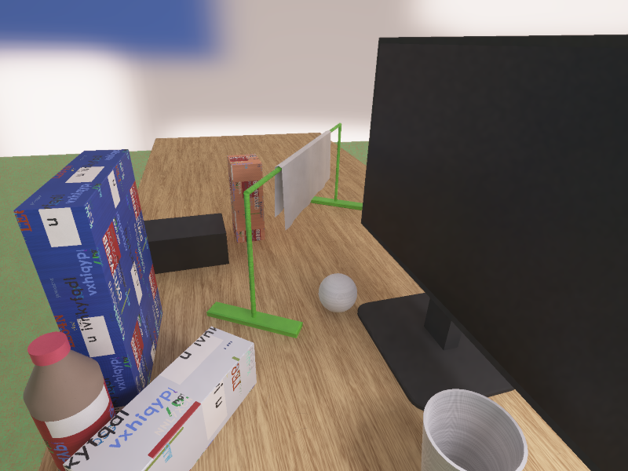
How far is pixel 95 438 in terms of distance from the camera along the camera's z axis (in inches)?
13.72

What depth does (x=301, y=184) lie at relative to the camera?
705mm

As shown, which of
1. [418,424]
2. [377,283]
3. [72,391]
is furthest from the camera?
[377,283]

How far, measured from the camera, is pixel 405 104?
55.8cm

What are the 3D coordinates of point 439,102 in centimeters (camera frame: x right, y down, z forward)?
(16.4, -17.4, 47.8)

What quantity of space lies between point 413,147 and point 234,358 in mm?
388

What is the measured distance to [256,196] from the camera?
806 mm

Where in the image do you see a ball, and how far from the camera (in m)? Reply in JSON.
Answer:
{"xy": [337, 293], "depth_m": 0.598}

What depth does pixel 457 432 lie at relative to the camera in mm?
392

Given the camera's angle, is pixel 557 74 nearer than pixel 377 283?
Yes

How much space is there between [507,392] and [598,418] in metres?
0.189

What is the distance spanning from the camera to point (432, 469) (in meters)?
0.339

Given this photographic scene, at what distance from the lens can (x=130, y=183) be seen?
487 millimetres

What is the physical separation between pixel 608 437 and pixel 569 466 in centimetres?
13.8

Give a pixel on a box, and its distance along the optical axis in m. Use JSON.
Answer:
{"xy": [97, 266], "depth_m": 0.352}

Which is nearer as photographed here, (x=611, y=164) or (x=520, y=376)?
(x=611, y=164)

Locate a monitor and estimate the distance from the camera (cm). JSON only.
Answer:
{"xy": [507, 225], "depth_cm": 39.1}

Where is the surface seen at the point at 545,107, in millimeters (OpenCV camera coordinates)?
(211, -117, 334)

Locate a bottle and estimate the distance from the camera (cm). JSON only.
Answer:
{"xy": [65, 396], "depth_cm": 33.5}

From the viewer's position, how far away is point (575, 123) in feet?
1.011

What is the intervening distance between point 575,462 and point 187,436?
1.417 feet
